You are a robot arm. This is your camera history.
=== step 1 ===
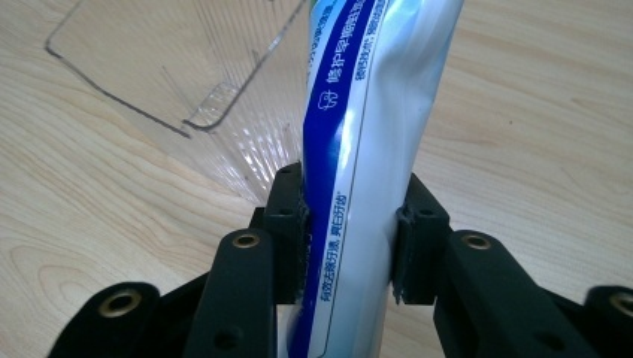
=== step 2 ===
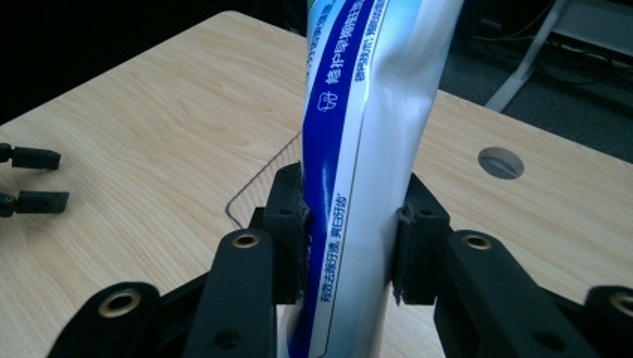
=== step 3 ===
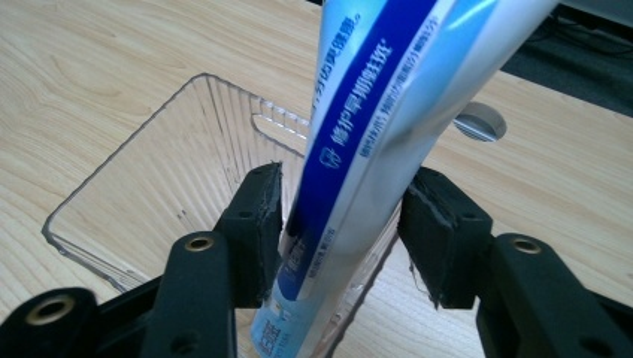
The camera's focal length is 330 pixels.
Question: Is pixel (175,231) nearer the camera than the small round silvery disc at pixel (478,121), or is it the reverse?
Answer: pixel (175,231)

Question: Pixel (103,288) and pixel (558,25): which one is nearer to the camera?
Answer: pixel (103,288)

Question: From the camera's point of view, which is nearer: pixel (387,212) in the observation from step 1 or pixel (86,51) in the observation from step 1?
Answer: pixel (387,212) in the observation from step 1

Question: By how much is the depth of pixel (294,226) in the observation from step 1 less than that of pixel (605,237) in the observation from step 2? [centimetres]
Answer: 23.3 cm

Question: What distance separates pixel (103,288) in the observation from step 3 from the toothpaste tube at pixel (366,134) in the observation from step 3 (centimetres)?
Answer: 21.3 cm

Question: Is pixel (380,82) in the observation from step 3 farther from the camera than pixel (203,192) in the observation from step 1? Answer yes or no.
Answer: no

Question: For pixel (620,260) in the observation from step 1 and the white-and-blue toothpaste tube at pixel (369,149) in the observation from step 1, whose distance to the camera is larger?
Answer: pixel (620,260) in the observation from step 1

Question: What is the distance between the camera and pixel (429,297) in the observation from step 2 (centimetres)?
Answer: 8.1 cm

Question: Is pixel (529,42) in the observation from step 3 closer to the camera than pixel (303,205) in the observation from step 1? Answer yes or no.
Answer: no

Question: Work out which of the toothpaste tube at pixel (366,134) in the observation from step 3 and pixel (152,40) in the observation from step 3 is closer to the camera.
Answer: the toothpaste tube at pixel (366,134) in the observation from step 3

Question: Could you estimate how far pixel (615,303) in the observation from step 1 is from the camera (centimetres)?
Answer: 5.8 cm

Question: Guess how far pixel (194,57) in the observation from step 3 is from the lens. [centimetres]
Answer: 33.0 cm

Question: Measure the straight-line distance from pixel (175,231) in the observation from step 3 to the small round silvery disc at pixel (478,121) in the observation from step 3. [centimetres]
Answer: 26.9 cm

